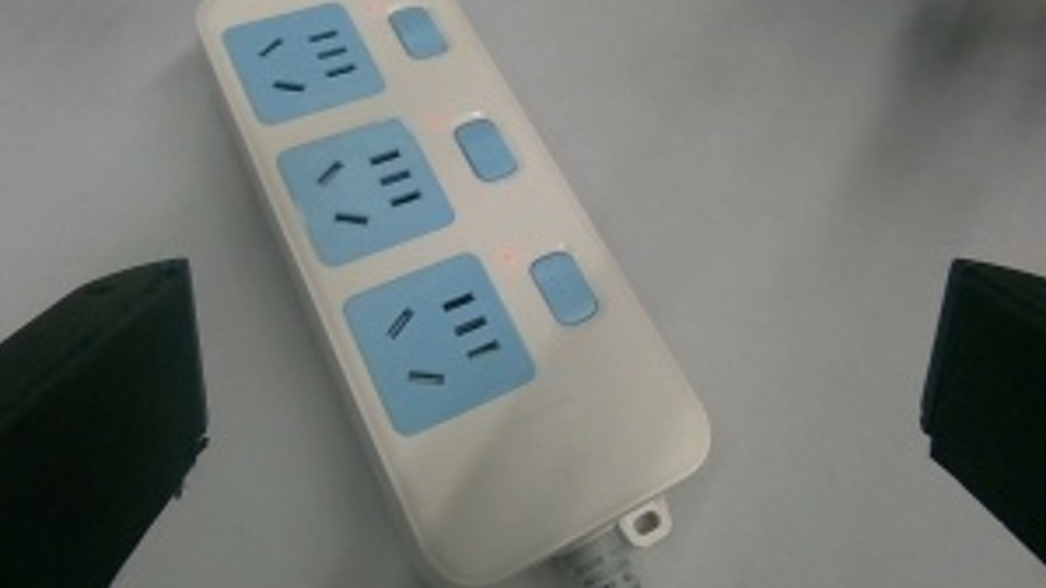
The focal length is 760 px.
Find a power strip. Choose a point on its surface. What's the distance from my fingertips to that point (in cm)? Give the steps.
Where the fingertips would meet: at (558, 285), depth ≈ 11.4 cm
Power strip: at (453, 271), depth ≈ 17.7 cm
Forward = object depth - fingertip depth = 17.7 - 11.4 = 6.3 cm
Right of the fingertips ≈ -1.9 cm
Down from the fingertips ≈ 0.1 cm
Straight-line distance = sqrt(forward^2 + right^2 + down^2) = sqrt(6.3^2 + (-1.9)^2 + 0.1^2) = 6.6 cm
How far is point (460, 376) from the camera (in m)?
0.166
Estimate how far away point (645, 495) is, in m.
0.160
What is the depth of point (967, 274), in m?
0.081
